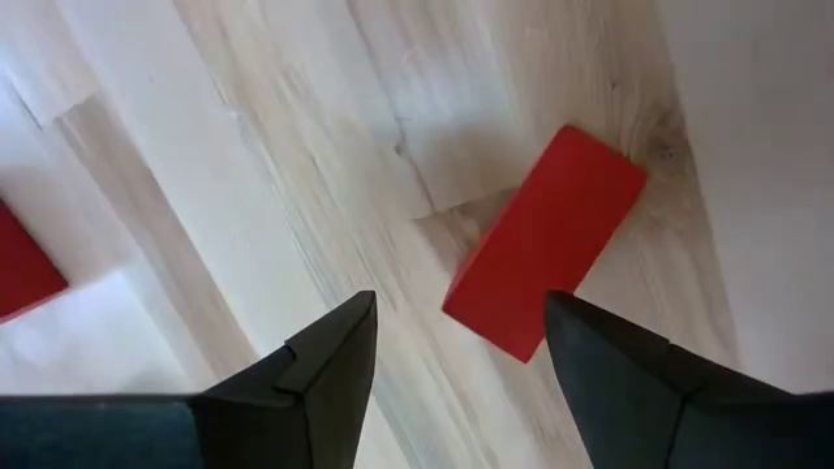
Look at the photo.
the red block length: 6.4 cm.
the red block width: 2.9 cm.
the red block depth estimate: 11.8 cm.
